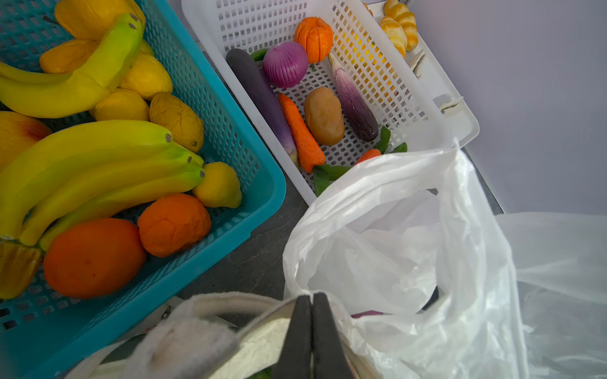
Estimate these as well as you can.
Question: The teal basket at (53, 328) doesn't move. Which way, right or left, does the white basket at (249, 25) need to travel in the image to reach it?
Answer: Left.

Question: Moving the purple onion horizontally to reach the teal basket at (53, 328): right or left?
Answer: Left.

Question: Image-space vertical direction of the white basket at (249, 25) relative to the teal basket at (53, 328): up or down?
Answer: Up.

Question: Would the purple onion turn out narrow enough for fingers spreading to 3.6 cm? Return a boolean.
Answer: False

